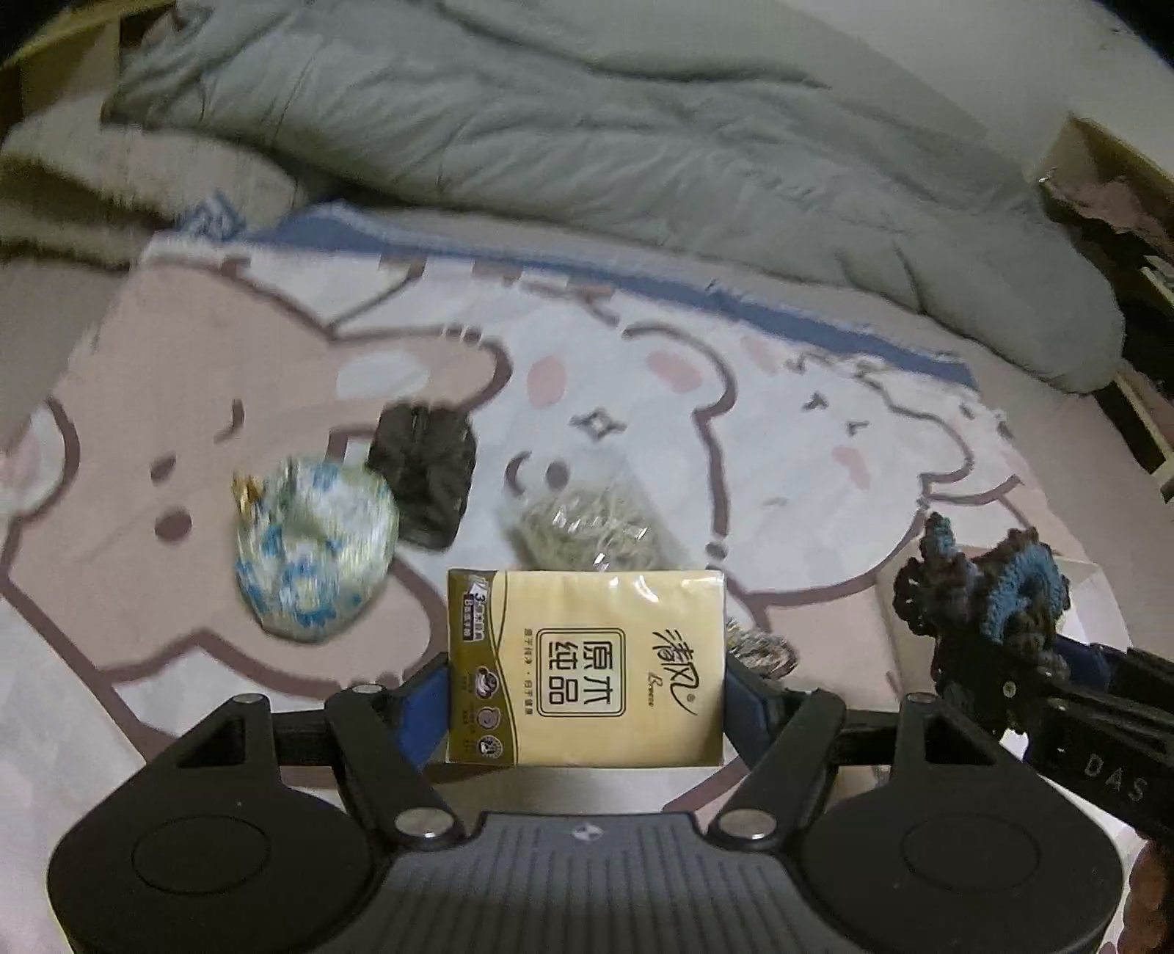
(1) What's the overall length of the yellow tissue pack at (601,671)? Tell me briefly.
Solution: Around 0.068 m long.
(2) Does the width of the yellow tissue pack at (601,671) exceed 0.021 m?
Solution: Yes
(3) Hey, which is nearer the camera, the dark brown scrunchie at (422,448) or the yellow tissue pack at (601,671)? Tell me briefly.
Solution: The yellow tissue pack is in front.
